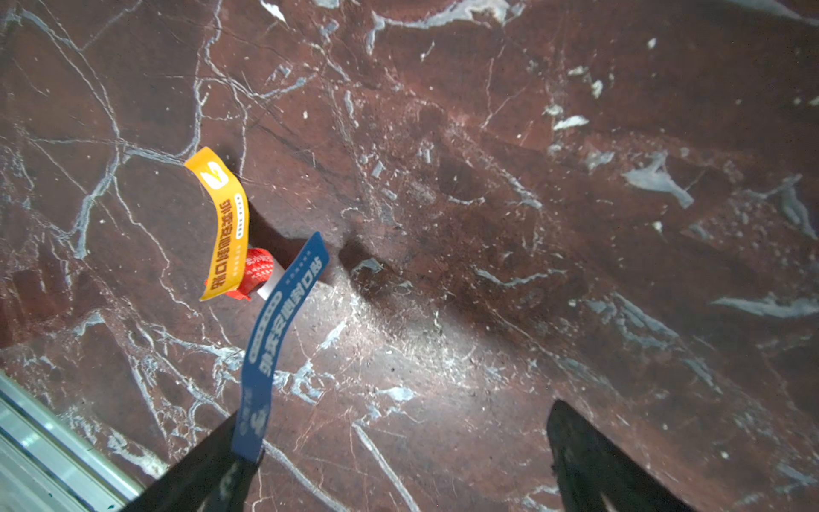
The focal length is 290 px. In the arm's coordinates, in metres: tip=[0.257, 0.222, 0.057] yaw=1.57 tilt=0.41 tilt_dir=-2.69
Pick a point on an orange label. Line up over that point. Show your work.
Orange label: at (226, 190)
Going straight down, the gripper lands at: (422, 352)
Gap right in the picture ≈ -0.108 m
Gap up in the picture ≈ 0.074 m
Picture right, in the arm's axes = (cos(yaw), sin(yaw)) = (cos(1.57), sin(1.57)) = (0.001, 1.000)
Picture up, in the arm's axes = (-sin(yaw), cos(yaw)) = (-1.000, 0.001)
Move = gap right × picture right + gap up × picture up = -0.108 × (0.001, 1.000) + 0.074 × (-1.000, 0.001) = (-0.074, -0.108) m
Goal = tip + move = (0.257, 0.222) + (-0.074, -0.108) = (0.183, 0.114) m
Distance to move = √((-0.074)² + (-0.108)²) = 0.131 m
Lined up before the move (within 0.02 m)? 0.131 ≥ 0.02, so no
